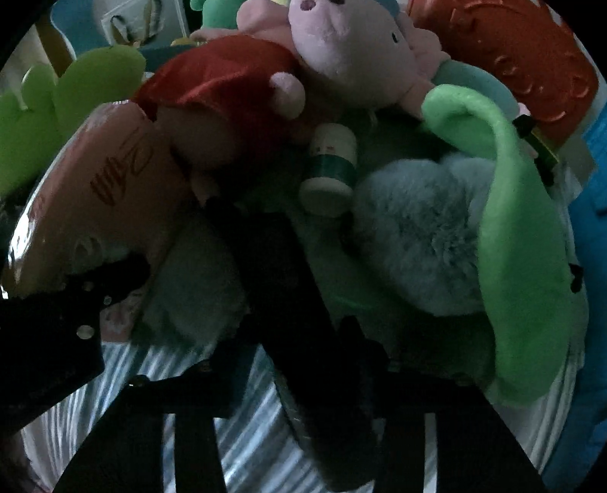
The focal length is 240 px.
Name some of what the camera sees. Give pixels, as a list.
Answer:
- red toy case (507,56)

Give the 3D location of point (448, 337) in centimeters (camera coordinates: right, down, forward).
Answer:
(9.5, 5.8, 12.5)

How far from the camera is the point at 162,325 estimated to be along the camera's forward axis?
13.5cm

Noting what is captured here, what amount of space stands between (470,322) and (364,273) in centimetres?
8.6

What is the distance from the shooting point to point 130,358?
0.408 feet

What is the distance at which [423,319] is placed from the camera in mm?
132

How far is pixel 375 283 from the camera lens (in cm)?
13.8

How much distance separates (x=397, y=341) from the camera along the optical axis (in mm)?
128

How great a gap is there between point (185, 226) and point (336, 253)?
10.9 cm

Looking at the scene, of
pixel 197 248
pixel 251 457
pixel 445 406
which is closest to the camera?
pixel 445 406

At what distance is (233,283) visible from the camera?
0.478ft

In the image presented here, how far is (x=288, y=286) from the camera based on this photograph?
115mm

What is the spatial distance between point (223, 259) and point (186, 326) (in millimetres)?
52

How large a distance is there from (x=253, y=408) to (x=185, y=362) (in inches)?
2.11

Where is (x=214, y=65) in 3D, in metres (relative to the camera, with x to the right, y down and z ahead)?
(-0.055, -0.113, 0.107)

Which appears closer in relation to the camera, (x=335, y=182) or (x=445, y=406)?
(x=445, y=406)

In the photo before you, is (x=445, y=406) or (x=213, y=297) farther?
(x=213, y=297)

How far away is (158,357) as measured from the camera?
0.412ft
